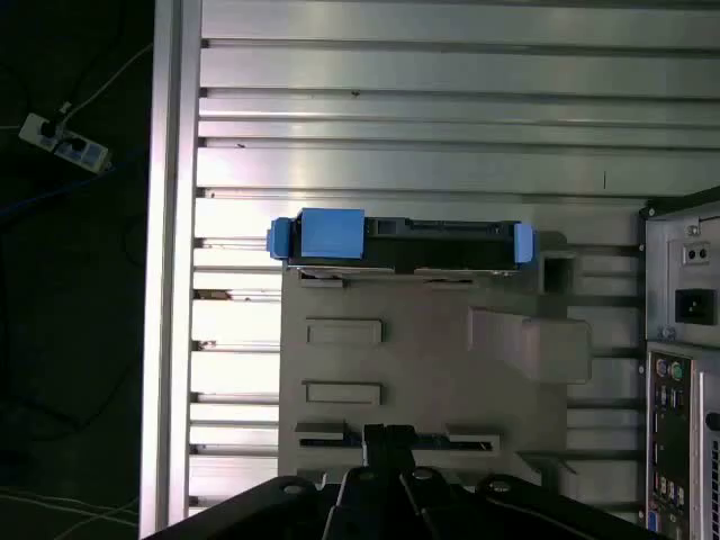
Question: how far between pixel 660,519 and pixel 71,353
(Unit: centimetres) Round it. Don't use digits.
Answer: One hundred twenty-eight centimetres.

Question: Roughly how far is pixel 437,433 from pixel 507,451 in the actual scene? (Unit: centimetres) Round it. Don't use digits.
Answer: Six centimetres.

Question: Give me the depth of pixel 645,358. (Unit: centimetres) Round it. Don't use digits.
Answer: Thirty-five centimetres.

